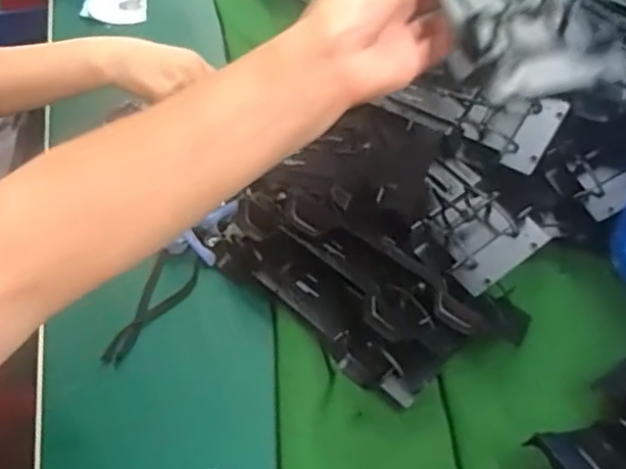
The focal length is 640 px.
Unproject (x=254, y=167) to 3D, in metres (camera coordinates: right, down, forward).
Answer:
(-0.032, -0.037, 0.343)

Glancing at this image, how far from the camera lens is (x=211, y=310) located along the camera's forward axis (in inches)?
19.31

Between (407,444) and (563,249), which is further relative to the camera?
(563,249)

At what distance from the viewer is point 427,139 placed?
0.478 metres

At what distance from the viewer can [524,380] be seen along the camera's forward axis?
0.463 metres

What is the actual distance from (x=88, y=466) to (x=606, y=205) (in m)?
0.418

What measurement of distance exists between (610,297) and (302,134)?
31.7cm

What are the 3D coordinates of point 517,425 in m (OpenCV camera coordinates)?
(0.133, 0.124, 0.437)

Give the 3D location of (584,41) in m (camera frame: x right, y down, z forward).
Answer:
(0.146, -0.105, 0.342)

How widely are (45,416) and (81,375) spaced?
34mm

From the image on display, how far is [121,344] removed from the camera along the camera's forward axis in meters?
0.473

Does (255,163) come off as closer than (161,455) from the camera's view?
Yes

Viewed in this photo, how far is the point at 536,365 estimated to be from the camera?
47.4 cm

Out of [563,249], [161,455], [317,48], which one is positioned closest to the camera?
[317,48]

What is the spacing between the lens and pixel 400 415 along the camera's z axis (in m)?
0.444

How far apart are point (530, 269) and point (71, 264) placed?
36.3 cm

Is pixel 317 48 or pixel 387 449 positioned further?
pixel 387 449

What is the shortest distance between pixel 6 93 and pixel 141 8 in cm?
28.6

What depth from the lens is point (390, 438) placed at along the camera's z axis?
1.427 ft

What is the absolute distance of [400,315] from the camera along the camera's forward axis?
1.461 feet

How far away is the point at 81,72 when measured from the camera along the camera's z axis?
58.1 cm

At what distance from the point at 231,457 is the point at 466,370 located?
6.74 inches

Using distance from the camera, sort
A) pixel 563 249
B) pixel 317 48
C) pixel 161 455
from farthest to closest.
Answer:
1. pixel 563 249
2. pixel 161 455
3. pixel 317 48
